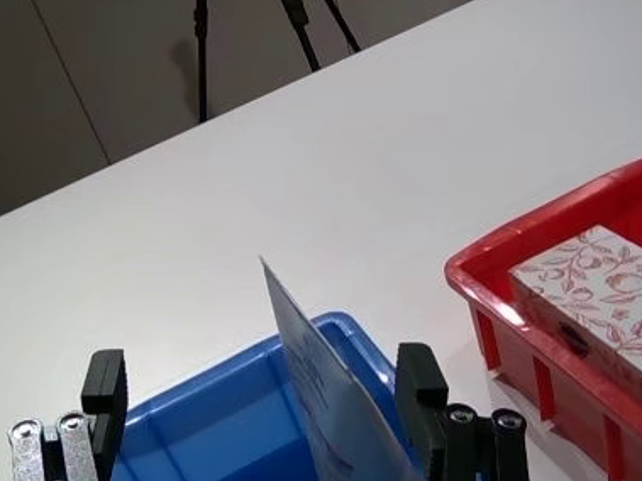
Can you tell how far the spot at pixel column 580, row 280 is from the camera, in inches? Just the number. 12.8
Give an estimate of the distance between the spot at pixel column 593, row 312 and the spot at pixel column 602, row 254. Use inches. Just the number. 1.6
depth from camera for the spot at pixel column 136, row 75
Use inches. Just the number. 63.2
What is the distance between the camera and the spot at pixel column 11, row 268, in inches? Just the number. 26.2
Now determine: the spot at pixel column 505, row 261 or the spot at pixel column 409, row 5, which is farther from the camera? spot at pixel column 409, row 5
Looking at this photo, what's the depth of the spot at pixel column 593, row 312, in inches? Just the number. 12.2
